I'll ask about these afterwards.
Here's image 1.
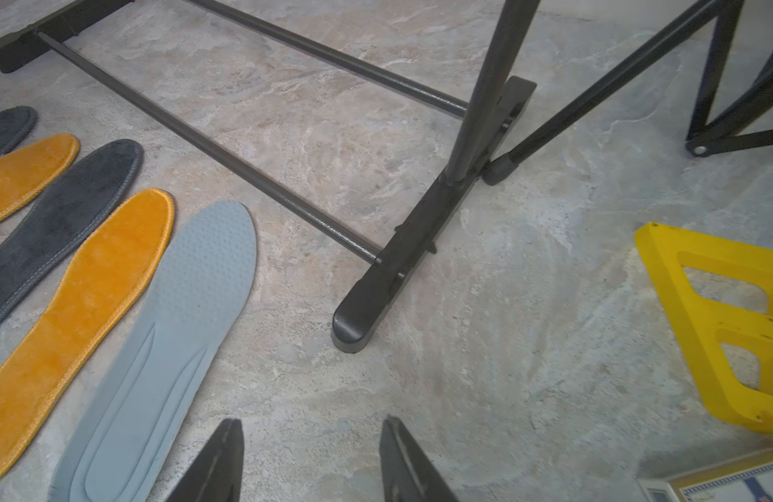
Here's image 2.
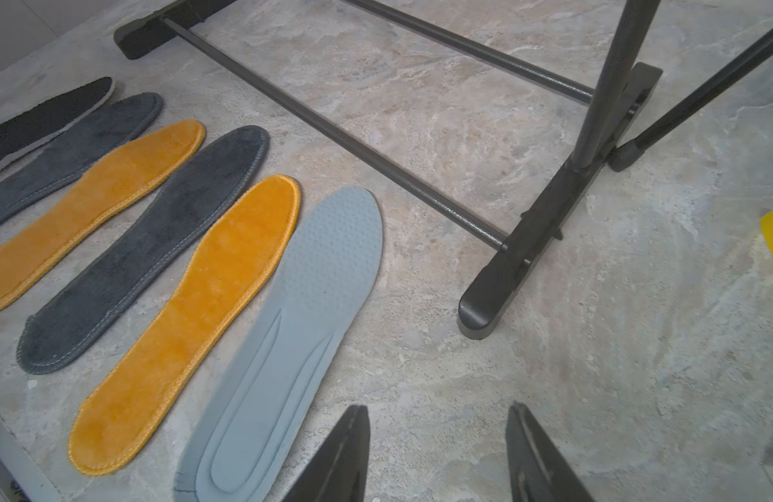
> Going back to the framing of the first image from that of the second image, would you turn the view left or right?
right
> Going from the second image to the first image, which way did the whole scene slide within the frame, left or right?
left
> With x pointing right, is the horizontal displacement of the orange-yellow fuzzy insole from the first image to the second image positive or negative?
positive
